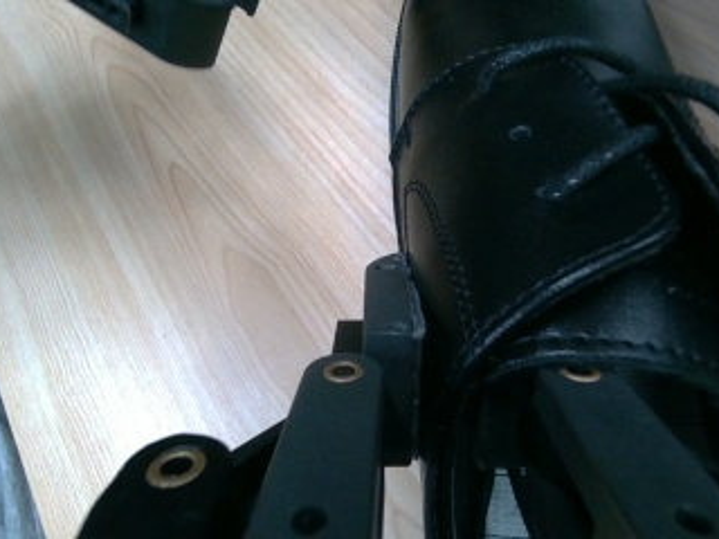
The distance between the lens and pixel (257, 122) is 23.6 cm.
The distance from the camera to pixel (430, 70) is 12.9 cm.
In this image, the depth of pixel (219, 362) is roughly 20.4 cm.
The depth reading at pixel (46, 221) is 26.2 cm.
